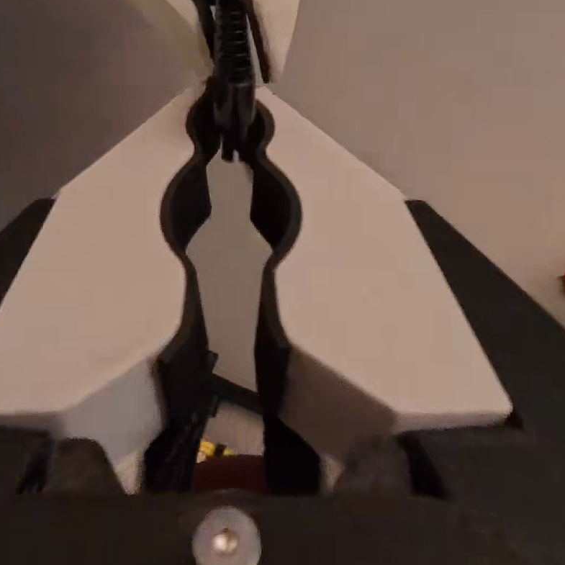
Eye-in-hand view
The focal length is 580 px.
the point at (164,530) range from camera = 6cm
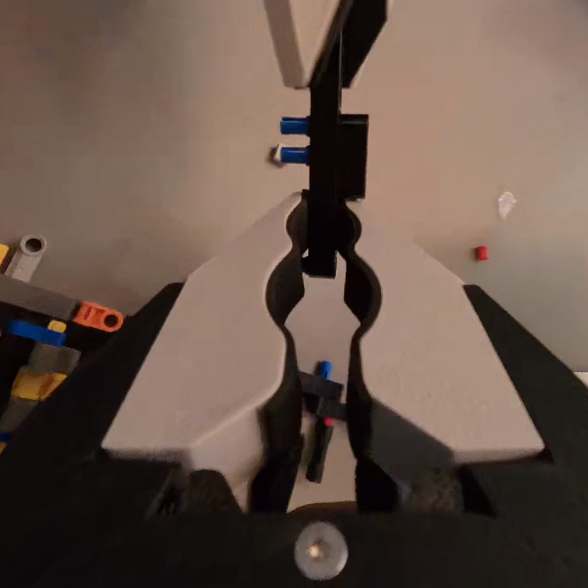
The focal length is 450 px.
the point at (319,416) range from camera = 22cm
